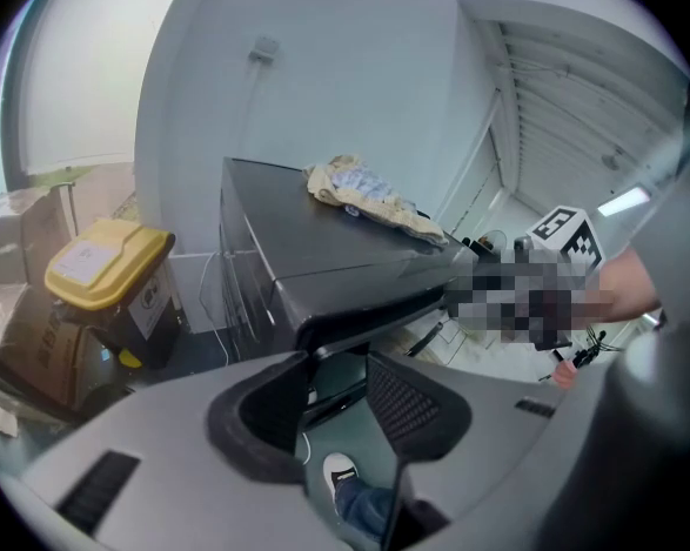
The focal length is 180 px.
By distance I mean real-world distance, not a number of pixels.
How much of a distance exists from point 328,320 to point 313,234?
77 millimetres

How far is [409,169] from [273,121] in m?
0.945

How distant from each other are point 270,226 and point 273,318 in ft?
0.242

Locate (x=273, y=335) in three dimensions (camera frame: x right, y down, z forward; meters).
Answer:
(-0.049, 0.042, 0.113)

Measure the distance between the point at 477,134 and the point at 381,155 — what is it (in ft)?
4.766

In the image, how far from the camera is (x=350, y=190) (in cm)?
27.1

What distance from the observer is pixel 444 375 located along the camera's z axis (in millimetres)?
64

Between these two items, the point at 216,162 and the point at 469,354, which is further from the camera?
the point at 469,354

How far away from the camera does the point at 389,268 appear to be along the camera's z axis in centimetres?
14.8

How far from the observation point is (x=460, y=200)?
8.022 feet

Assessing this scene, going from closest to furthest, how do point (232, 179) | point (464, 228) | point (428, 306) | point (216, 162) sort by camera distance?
point (428, 306) < point (232, 179) < point (216, 162) < point (464, 228)

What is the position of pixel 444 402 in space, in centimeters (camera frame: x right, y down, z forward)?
(3.5, 4.4, 5.0)

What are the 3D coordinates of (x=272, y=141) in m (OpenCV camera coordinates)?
(-0.279, -0.521, 0.550)

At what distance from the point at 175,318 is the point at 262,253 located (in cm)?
103.4

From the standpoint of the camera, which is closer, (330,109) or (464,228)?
(330,109)

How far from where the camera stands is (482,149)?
6.023 ft

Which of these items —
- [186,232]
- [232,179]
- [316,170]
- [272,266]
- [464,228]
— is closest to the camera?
[272,266]

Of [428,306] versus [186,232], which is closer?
[428,306]

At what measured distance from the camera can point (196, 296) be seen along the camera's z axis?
60.1 cm

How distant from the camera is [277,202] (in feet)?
0.546

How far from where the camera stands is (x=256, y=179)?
212mm

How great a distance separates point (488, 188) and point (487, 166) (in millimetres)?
903

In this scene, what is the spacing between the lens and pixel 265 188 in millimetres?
191
